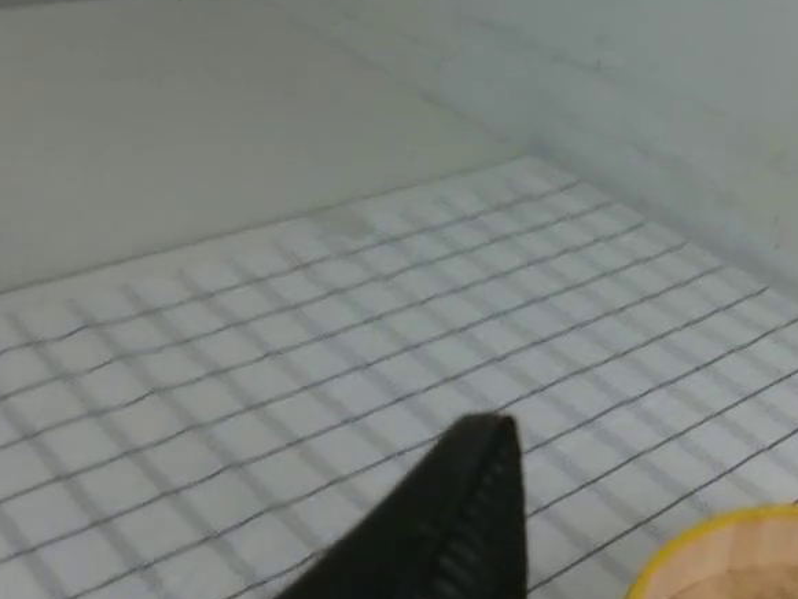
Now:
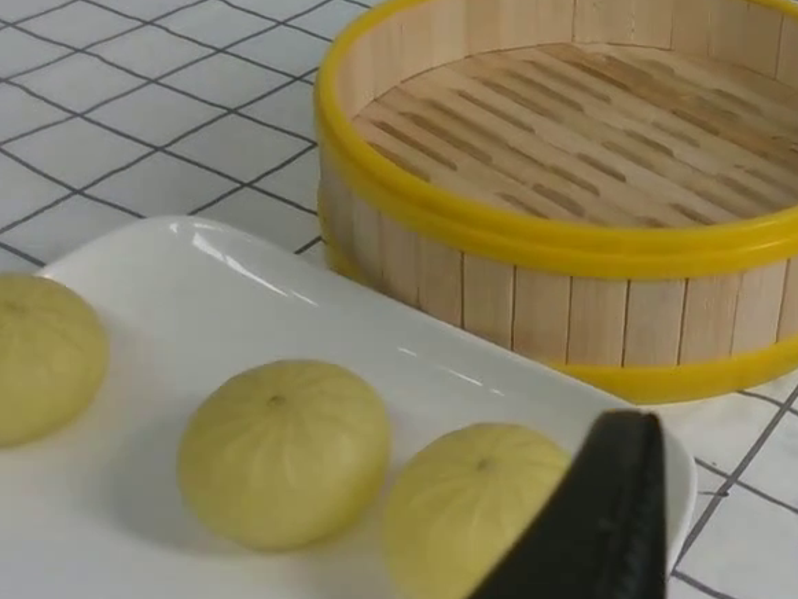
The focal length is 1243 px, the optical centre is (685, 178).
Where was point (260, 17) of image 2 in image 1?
[575, 471]
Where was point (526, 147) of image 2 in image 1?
out of view
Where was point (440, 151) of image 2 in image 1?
out of view
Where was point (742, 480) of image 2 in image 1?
out of view
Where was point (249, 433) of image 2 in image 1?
out of view
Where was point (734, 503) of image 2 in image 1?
out of view
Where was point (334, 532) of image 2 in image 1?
out of view
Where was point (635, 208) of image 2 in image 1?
out of view
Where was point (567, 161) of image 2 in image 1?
out of view
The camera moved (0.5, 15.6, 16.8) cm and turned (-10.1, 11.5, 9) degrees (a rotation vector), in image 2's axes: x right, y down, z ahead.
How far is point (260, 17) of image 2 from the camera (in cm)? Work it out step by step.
In image 1: (575, 471)
Lens distortion: small
Without the rotation = (575, 471) rotated by (10.1, -11.5, -9) degrees = (354, 286)
Parallax in y = 286 − 17 = 269 px
Pixels from centre = 286 − 178 = 108 px
Depth = (focal length × move down − pixels from centre × move ahead) ÷ parallax = (1243 × 15.6 − 108 × 16.8) ÷ 269 = (19390.8 − 1814.4) ÷ 269 = 17576.4 ÷ 269 = 65.3 cm
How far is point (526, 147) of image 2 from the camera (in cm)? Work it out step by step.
In image 1: out of view, so can't triangulate
Depth ≈ 50.7 cm
